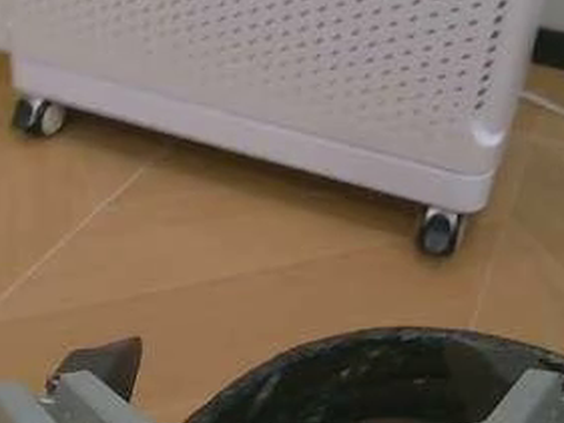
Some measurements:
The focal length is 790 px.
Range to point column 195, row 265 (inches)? ~30.1 inches
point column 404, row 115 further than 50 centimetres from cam yes
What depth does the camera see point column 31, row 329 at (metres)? ~0.681 metres
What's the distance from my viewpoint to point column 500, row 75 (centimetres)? ~68.7 centimetres
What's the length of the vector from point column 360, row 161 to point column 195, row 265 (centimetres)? ~19.0 centimetres
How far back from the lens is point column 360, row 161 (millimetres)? ~777 millimetres
